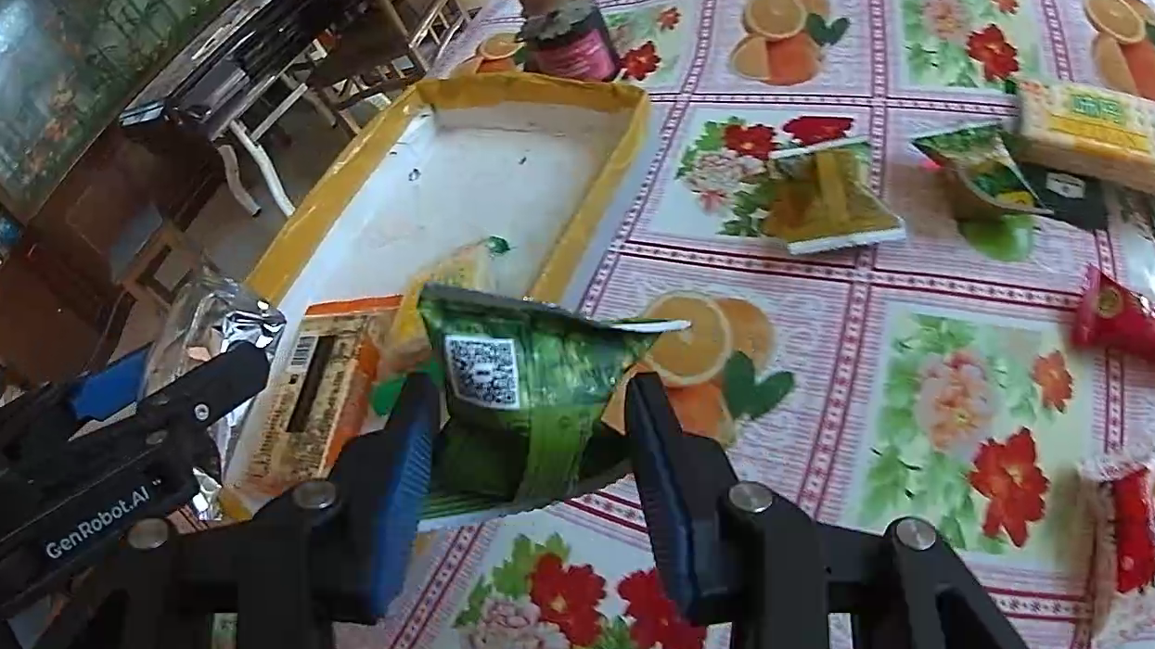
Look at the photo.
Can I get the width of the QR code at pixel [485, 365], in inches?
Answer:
It's about 0.5 in across.
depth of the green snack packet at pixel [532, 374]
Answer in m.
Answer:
The depth is 0.109 m.
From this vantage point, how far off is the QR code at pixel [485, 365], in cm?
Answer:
That's 10.9 cm.
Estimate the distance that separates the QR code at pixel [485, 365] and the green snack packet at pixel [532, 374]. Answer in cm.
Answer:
Roughly 0.9 cm in a straight line.
